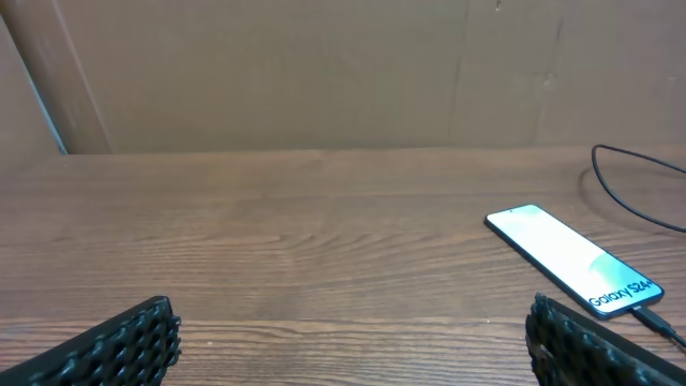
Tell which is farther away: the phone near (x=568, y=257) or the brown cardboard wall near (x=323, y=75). brown cardboard wall
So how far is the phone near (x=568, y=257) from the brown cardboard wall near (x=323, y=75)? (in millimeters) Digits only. 434
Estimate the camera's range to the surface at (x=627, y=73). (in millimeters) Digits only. 553
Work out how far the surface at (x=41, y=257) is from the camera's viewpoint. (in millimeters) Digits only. 390
